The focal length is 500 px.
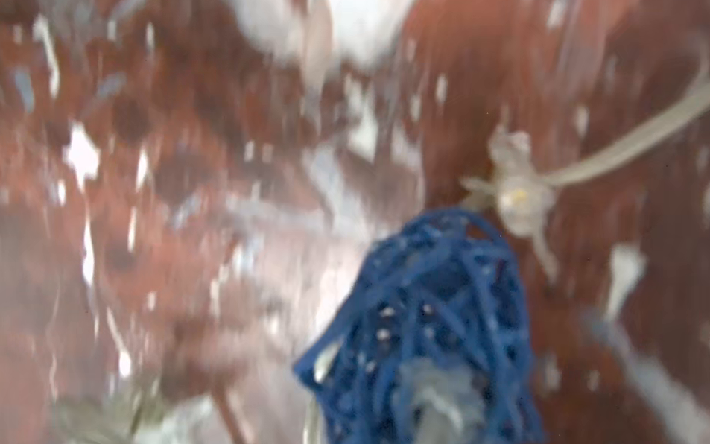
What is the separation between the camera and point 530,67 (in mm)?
75

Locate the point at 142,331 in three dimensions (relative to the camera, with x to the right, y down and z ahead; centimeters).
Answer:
(-4.8, 2.2, 11.8)

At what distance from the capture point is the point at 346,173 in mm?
90

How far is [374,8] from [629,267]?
0.184 ft

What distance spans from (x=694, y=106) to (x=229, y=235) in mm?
83

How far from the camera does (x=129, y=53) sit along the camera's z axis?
100mm

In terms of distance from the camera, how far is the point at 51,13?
4.10 inches

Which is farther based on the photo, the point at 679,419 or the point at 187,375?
the point at 187,375

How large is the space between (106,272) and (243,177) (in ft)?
0.143

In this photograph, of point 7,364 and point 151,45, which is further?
point 7,364

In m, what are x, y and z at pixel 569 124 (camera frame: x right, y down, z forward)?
(0.033, -0.014, 0.076)

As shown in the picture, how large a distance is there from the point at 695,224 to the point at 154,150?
9.8 cm

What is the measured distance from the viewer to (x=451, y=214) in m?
0.085

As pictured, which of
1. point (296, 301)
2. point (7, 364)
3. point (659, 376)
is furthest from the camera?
point (7, 364)

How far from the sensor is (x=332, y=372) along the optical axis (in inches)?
3.39

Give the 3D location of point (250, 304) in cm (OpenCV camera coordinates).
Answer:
(-2.1, 1.5, 10.5)

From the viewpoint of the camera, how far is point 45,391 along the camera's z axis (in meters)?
0.135

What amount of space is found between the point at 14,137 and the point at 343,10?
8.6 centimetres

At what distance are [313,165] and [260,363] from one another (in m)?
0.042

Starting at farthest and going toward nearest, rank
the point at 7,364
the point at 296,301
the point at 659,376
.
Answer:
the point at 7,364, the point at 296,301, the point at 659,376

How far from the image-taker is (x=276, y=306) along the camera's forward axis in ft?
0.339

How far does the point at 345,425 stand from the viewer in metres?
0.084

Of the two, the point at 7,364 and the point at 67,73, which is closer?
the point at 67,73
